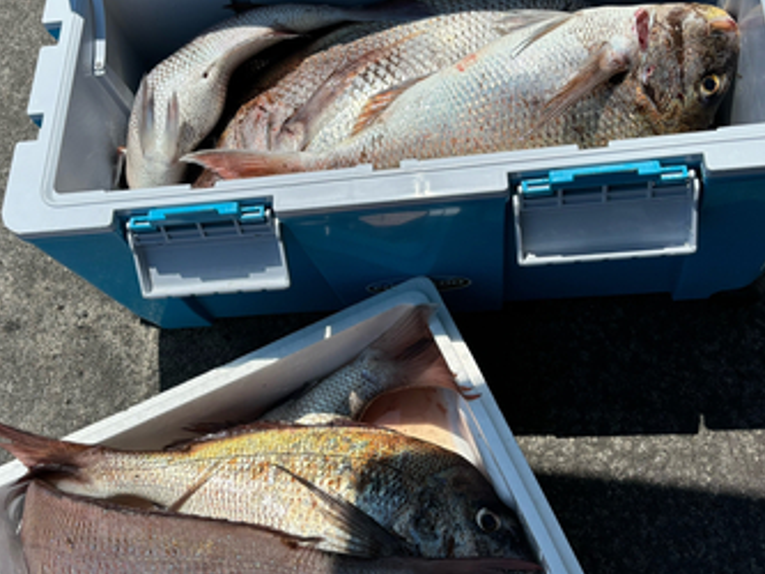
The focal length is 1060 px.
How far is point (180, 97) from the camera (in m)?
1.20
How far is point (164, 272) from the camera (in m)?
1.03
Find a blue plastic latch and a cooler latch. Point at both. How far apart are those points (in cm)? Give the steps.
Blue plastic latch: pixel (605, 177), depth ≈ 90.5 cm
Cooler latch: pixel (607, 212), depth ≈ 94.5 cm
Difference in the image plane ≈ 3.1 cm
Depth difference = 94.5 − 90.5 = 4.0 cm
Total distance = √(difference in the image plane² + depth difference²) = √(3.1² + 4.0²) = 5.1 cm
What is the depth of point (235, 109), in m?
1.25
